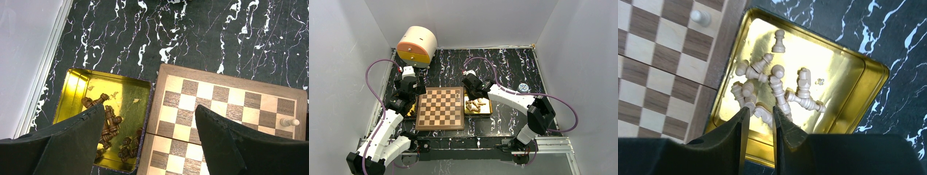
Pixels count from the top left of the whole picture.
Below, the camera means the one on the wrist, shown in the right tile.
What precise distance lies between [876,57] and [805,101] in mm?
115

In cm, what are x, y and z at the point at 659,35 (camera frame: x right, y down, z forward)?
(-12.9, -5.9, 19.1)

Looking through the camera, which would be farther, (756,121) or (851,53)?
(756,121)

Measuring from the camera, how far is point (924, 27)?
22.5 cm

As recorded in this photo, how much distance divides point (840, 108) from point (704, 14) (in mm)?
212

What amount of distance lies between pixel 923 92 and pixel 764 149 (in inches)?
9.72

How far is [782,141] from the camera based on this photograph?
7.4 cm

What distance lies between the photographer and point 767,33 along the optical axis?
215mm

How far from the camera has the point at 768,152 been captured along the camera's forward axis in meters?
0.254

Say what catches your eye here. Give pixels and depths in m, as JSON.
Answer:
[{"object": "shiny gold tray", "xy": [846, 73], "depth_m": 0.235}]

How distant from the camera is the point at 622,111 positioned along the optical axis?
0.710 ft

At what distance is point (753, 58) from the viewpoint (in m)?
0.223

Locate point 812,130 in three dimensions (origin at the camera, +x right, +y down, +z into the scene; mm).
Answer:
(60, 64, 258)

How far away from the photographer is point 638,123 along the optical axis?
222 mm

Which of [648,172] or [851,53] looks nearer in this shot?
[648,172]

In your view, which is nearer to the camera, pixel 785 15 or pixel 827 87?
pixel 785 15

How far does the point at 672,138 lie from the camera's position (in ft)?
0.756

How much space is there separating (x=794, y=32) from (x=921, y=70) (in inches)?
7.39
